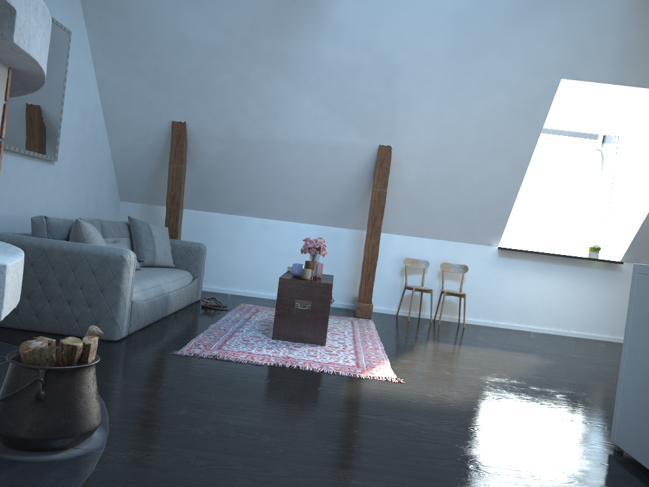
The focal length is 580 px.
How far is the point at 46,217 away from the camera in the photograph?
413cm

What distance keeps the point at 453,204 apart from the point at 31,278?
4.43 meters

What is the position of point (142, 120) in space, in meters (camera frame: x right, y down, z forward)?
(-1.96, -1.32, 6.24)

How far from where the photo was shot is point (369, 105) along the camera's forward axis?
5876 mm

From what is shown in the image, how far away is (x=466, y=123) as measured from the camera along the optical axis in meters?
5.90

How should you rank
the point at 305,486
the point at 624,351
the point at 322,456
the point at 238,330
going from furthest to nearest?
the point at 238,330 → the point at 624,351 → the point at 322,456 → the point at 305,486

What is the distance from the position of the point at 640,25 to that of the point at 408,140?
7.48 feet

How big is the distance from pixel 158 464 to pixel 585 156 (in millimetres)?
12426

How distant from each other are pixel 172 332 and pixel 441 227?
3626mm

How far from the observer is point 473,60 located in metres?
5.46

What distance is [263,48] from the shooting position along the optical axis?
18.3ft

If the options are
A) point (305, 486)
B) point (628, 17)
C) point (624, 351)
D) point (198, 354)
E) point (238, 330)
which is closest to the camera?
point (305, 486)

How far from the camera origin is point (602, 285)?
22.7 feet

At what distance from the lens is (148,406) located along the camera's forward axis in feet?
8.76

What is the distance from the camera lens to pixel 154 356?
3591 mm

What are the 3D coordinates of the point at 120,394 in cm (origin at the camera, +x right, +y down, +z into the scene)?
(-98, 72, 280)

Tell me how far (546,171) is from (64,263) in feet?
70.8

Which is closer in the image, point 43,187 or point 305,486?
point 305,486

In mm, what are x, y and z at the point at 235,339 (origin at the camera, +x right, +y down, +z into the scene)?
(-671, 723, 4387)

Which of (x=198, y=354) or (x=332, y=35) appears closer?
(x=198, y=354)

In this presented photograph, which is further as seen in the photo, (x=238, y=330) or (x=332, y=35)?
(x=332, y=35)

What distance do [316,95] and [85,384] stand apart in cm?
429

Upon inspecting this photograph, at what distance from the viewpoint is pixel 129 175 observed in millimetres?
6751
